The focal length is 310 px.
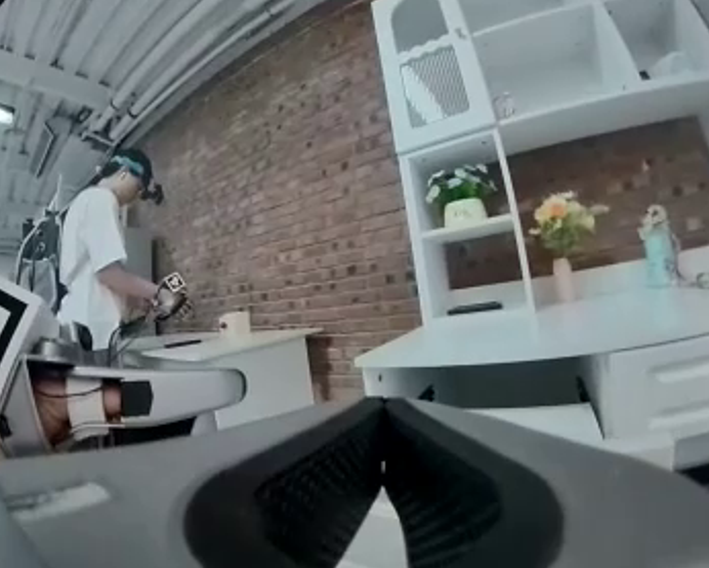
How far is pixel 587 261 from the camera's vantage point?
0.85m

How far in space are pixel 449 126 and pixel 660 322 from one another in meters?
0.68

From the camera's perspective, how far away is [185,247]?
1965 mm

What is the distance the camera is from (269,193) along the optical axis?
1.55 m

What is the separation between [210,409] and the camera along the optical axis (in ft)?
0.61

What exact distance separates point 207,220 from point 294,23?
4.386 feet

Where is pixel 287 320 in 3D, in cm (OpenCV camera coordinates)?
(-32.3, 18.1, 150.7)

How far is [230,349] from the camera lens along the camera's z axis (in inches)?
39.07

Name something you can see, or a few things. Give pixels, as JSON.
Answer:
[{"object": "open drawer", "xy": [548, 423]}]

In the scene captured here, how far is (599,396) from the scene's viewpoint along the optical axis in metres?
0.36

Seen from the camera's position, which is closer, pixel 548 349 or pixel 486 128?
pixel 548 349

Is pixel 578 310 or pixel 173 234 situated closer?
pixel 578 310

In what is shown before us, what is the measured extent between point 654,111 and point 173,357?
1676 millimetres

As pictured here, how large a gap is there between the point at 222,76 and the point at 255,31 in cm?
40.7

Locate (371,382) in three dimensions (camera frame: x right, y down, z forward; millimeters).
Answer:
(28, 169, 527)

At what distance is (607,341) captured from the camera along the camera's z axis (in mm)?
371

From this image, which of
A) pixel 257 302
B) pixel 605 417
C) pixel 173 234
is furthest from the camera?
pixel 173 234

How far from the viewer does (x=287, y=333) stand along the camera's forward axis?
1.31 m
